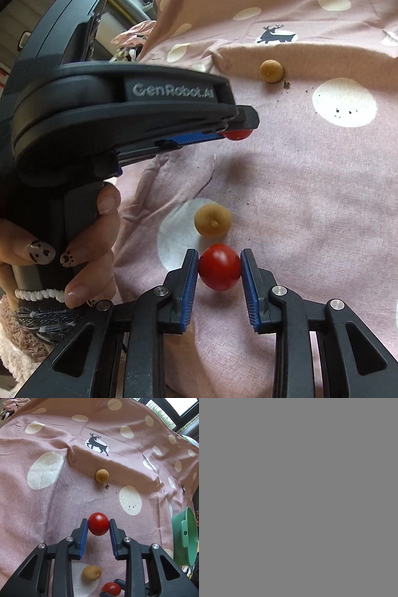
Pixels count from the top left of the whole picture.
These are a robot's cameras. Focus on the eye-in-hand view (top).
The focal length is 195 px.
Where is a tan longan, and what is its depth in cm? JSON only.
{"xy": [213, 220], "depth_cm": 13.5}
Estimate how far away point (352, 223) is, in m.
0.11
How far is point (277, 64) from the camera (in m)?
0.16
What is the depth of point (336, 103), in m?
0.14
